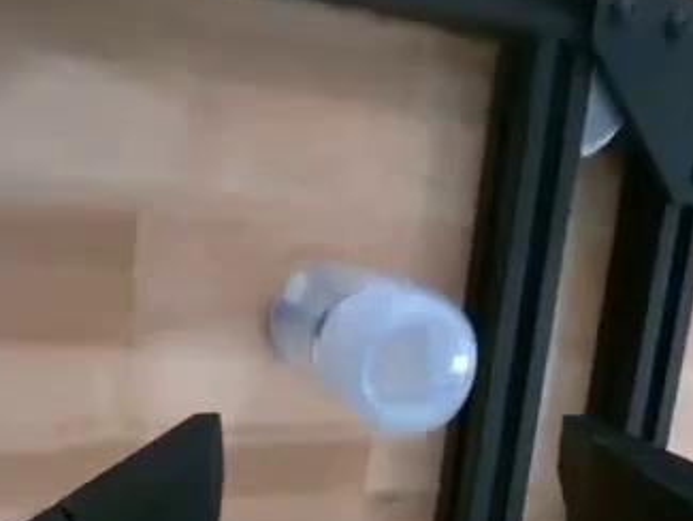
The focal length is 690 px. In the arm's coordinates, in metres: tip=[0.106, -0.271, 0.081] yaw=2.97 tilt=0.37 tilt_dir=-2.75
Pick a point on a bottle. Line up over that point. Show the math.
Bottle: pixel (369, 332)
Where the gripper would land: (304, 363)
Gap right in the image ≈ 0.009 m
Gap up in the image ≈ 0.010 m
Image right, in the arm's axes = (cos(yaw), sin(yaw)) = (cos(2.97), sin(2.97)) = (-0.985, 0.171)
Image up, in the arm's axes = (-sin(yaw), cos(yaw)) = (-0.171, -0.985)
Move = gap right × image right + gap up × image up = 0.009 × (-0.985, 0.171) + 0.010 × (-0.171, -0.985) = (-0.011, -0.008) m
Target = tip + move = (0.106, -0.271) + (-0.011, -0.008) = (0.095, -0.279) m
Distance to move = √((-0.011)² + (-0.008)²) = 0.014 m
Already lined up (within 0.02 m)? 0.014 < 0.02, so yes
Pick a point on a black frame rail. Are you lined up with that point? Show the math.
Black frame rail: pixel (576, 22)
Where the gripper would land: (304, 363)
Gap right in the image ≈ 0.081 m
Gap up in the image ≈ 0.086 m
Image right, in the arm's axes = (cos(yaw), sin(yaw)) = (cos(2.97), sin(2.97)) = (-0.985, 0.171)
Image up, in the arm's axes = (-sin(yaw), cos(yaw)) = (-0.171, -0.985)
Move = gap right × image right + gap up × image up = 0.081 × (-0.985, 0.171) + 0.086 × (-0.171, -0.985) = (-0.094, -0.071) m
Target = tip + move = (0.106, -0.271) + (-0.094, -0.071) = (0.012, -0.342) m
Distance to move = √((-0.094)² + (-0.071)²) = 0.118 m
Lined up (within 0.02 m)? 0.118 ≥ 0.02, so no
